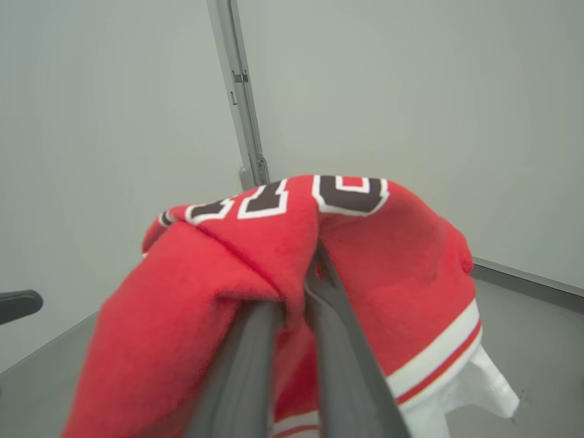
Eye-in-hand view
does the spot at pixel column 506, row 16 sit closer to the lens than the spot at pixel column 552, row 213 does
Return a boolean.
True
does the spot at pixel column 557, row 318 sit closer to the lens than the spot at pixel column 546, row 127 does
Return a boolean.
False
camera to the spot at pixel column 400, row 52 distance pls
64.0 centimeters
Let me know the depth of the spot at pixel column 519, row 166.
59.5 centimeters
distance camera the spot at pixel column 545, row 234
61.3 centimeters
